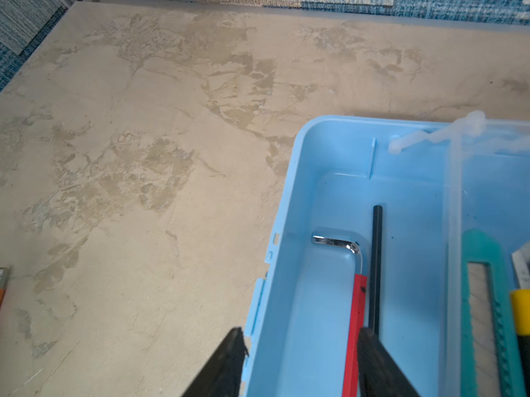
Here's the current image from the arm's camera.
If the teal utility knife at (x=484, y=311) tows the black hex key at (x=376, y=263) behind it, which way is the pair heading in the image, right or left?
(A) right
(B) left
A
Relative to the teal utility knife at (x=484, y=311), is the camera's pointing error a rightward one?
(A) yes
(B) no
B
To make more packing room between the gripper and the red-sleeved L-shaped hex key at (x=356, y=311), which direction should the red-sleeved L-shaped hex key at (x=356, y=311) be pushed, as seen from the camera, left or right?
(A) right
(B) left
A
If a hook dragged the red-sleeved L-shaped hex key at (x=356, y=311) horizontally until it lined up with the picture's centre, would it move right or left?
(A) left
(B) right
A
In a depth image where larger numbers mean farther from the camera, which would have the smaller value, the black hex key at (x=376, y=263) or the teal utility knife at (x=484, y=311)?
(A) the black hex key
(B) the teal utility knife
B
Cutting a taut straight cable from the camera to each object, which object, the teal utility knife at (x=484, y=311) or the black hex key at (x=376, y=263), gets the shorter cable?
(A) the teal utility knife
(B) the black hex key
A
